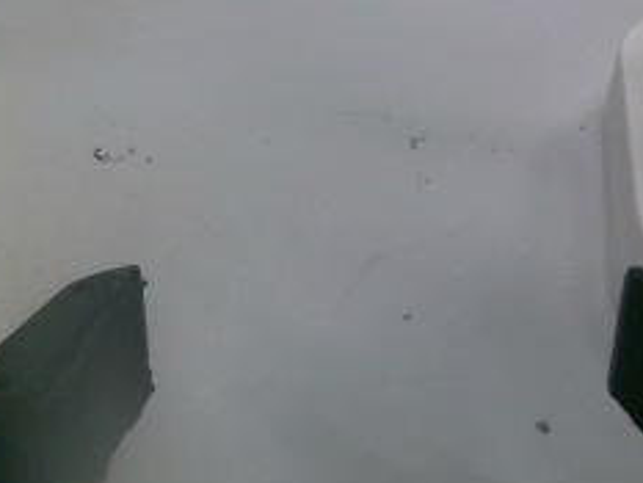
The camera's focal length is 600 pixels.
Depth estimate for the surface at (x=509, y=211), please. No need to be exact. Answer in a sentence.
The surface at (x=509, y=211) has a depth from the camera of 8 inches.

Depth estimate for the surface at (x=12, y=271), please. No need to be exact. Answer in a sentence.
The surface at (x=12, y=271) has a depth from the camera of 8 inches.

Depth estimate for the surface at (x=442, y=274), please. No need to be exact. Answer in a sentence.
The surface at (x=442, y=274) has a depth from the camera of 7 inches.

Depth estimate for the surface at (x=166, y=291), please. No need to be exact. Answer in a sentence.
The surface at (x=166, y=291) has a depth from the camera of 7 inches.

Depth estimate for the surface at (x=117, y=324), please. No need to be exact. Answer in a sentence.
The surface at (x=117, y=324) has a depth from the camera of 3 inches.

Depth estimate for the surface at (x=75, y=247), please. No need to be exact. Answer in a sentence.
The surface at (x=75, y=247) has a depth from the camera of 8 inches.

